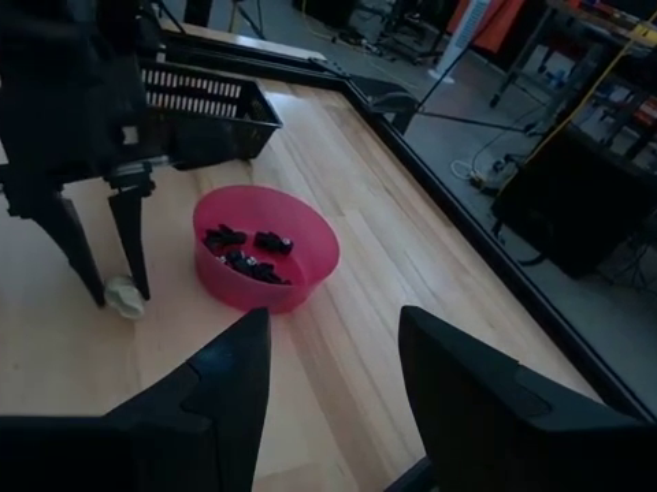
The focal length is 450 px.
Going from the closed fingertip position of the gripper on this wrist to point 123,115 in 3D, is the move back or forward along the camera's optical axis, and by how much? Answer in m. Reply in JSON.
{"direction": "forward", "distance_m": 0.099}

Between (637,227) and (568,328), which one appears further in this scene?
(637,227)

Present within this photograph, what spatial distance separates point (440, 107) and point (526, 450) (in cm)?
376.8

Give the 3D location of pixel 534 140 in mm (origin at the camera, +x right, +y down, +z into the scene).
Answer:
(1617, -839, 3670)

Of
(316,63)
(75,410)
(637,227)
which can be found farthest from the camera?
(637,227)

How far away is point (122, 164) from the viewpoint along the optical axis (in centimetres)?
24.8

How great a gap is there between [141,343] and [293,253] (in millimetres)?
158

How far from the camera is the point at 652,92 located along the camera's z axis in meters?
2.550

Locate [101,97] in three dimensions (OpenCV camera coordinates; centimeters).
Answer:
(-10.5, -6.9, 19.7)

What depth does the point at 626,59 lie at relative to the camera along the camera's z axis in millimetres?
2495

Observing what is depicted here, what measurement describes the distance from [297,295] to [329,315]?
1.97 inches

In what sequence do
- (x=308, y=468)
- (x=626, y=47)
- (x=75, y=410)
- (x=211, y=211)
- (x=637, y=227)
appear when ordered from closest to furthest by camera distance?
(x=75, y=410) < (x=308, y=468) < (x=211, y=211) < (x=637, y=227) < (x=626, y=47)

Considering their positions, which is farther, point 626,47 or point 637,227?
point 626,47

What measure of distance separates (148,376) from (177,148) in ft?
0.473

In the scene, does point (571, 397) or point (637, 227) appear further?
point (637, 227)

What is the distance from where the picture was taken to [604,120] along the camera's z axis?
3111 millimetres

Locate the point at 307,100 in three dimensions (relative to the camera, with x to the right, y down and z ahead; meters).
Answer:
(-0.035, -0.229, 0.702)

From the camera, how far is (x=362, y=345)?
1.186ft

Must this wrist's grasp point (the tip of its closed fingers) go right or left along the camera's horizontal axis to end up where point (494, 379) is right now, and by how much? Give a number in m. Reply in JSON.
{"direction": "right", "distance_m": 0.024}

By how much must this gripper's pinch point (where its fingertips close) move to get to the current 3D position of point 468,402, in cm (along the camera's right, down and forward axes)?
(2.1, 0.6, -3.6)

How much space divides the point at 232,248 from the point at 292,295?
0.083 metres

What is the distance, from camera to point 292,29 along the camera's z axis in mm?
3666

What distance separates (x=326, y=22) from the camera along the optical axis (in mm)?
4090

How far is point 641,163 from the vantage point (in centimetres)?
249.6

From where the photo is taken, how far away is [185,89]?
518mm

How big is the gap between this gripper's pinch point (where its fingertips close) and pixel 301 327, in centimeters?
24.6

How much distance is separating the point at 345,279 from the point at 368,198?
6.22 inches
